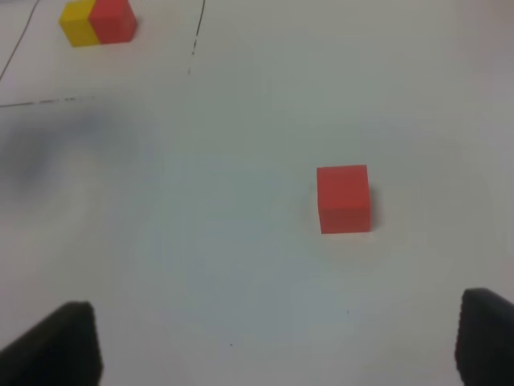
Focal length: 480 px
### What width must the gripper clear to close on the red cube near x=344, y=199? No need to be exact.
roughly 0.04 m

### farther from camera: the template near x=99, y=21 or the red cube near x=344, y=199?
the template

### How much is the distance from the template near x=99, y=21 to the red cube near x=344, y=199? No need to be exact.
roughly 0.36 m

